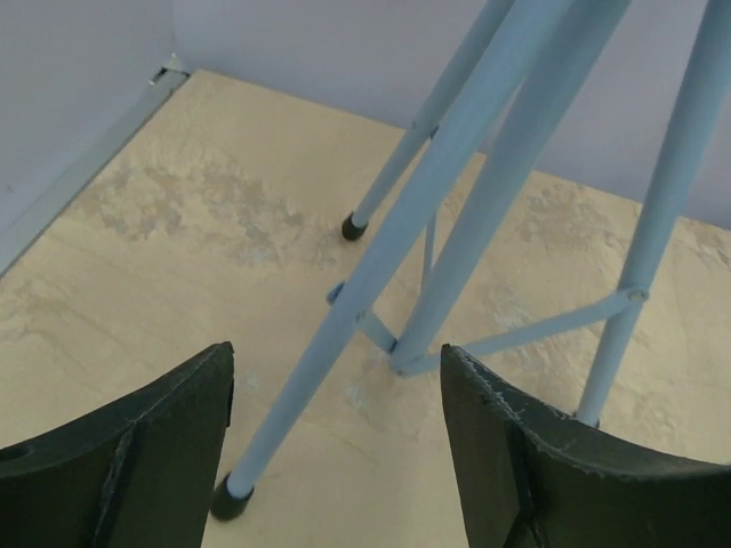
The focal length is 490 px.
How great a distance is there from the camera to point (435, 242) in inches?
17.07

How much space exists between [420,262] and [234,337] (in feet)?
0.55

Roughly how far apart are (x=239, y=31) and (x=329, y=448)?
44.3 cm

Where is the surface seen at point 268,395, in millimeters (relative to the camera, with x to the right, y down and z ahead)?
(-62, 77, 311)

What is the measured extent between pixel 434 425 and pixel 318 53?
0.40 metres

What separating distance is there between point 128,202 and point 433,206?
0.32 metres

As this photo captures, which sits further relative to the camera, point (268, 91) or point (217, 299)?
point (268, 91)

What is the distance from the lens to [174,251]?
0.37 meters

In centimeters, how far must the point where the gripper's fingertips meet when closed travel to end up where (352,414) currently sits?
17.8

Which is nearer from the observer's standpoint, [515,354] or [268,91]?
[515,354]

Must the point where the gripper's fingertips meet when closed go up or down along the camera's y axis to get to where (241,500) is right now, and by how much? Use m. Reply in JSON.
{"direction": "down", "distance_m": 0.092}

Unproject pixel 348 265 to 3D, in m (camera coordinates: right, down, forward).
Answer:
(-0.014, -0.007, 0.396)

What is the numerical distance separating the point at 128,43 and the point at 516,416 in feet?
1.69

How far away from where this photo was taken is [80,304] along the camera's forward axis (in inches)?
12.75

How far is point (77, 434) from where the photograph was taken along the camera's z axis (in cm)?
8.2

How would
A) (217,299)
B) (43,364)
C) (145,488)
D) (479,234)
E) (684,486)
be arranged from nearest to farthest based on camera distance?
(684,486)
(145,488)
(479,234)
(43,364)
(217,299)

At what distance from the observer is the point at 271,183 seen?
1.439ft

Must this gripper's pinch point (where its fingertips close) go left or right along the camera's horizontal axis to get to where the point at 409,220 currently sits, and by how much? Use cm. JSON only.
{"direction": "right", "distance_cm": 2.3}

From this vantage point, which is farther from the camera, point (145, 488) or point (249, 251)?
point (249, 251)

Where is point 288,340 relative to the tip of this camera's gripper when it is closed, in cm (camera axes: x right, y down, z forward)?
(-4.4, 2.1, 19.1)

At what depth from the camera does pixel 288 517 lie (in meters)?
0.27

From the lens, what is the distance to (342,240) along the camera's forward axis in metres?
0.41

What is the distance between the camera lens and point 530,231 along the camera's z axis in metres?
0.47

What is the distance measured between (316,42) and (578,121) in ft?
0.94

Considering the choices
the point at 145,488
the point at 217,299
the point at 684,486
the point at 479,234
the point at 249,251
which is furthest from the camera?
the point at 249,251

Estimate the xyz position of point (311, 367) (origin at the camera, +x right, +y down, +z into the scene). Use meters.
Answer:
(-0.022, 0.038, 0.198)

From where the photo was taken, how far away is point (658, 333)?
0.42 meters
